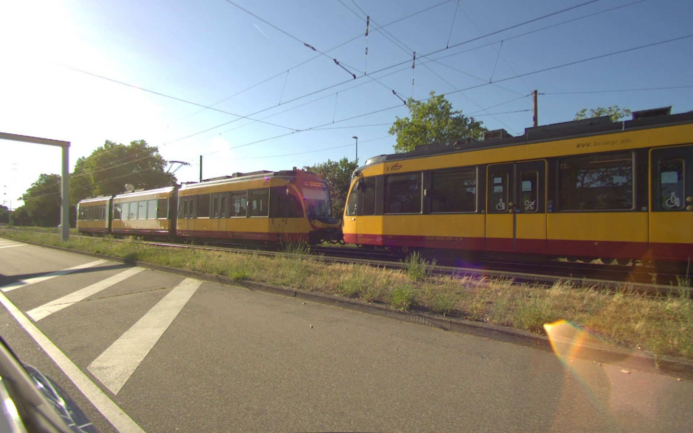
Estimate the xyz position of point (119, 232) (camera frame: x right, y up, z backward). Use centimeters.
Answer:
(-1791, -132, -2911)

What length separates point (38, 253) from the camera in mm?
19604

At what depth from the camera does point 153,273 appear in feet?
34.8

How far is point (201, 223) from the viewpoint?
67.6 feet

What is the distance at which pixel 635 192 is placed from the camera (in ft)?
26.4

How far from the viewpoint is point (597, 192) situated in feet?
27.7

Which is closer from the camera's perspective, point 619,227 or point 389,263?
point 619,227

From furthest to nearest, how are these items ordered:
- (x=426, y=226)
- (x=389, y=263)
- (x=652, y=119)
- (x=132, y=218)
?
(x=132, y=218) > (x=389, y=263) > (x=426, y=226) > (x=652, y=119)

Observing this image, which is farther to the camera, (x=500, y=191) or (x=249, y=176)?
(x=249, y=176)

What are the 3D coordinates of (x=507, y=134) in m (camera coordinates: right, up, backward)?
(4.68, 2.22, -10.13)

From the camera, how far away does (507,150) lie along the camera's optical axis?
9.81 meters

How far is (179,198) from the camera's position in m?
22.9

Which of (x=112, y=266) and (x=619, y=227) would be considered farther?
(x=112, y=266)

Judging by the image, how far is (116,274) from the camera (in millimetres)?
10975

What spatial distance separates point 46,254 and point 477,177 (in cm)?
2137

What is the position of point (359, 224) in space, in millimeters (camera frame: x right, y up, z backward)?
(702, -355, -13530)

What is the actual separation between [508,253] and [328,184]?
27.2 ft

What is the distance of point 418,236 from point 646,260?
556 centimetres

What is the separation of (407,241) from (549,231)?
13.5ft

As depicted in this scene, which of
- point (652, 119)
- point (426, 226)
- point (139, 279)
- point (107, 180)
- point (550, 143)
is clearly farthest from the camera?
point (107, 180)

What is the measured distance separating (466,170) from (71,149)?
23.4 m

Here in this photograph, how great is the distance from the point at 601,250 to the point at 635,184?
1.59 meters

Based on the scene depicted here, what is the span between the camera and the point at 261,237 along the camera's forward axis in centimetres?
1679
